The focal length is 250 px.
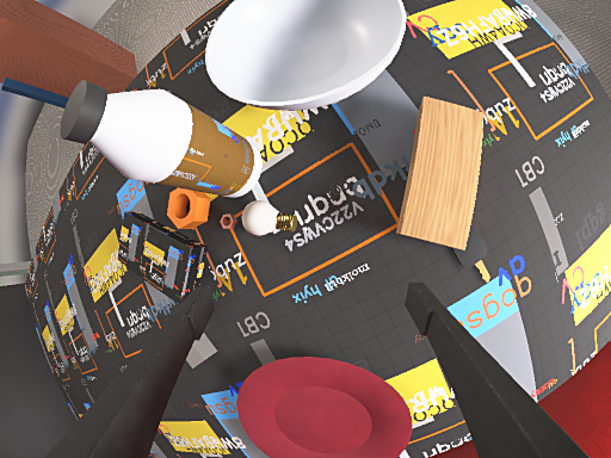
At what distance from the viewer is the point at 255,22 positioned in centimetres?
19.7

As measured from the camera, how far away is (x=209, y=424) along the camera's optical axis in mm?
249

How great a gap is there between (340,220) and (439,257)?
0.086 metres

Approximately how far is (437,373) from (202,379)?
253mm

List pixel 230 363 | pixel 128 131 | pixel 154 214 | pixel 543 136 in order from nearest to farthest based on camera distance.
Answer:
pixel 128 131 < pixel 543 136 < pixel 230 363 < pixel 154 214

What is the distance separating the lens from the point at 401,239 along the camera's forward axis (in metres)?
0.190

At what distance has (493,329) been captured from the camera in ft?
0.543

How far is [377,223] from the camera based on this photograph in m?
0.195

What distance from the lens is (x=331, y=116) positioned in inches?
8.04

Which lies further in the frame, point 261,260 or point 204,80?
point 204,80

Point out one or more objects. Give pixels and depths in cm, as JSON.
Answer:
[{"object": "bulb", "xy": [266, 218], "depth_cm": 19.4}, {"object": "bottle", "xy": [161, 140], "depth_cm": 11.2}, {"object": "plate", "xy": [322, 410], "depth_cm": 20.3}, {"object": "block", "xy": [443, 174], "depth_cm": 14.9}, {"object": "key", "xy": [473, 253], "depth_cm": 17.0}, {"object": "nut", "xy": [232, 221], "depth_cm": 22.3}]

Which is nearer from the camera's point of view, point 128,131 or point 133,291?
point 128,131

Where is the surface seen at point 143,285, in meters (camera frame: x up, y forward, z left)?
(-0.071, 0.269, 0.203)

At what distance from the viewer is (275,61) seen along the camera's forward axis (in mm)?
214

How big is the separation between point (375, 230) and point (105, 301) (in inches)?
15.69

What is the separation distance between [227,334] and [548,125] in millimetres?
378

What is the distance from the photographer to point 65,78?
38.32 inches

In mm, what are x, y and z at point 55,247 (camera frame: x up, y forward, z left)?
(-41, 369, 556)
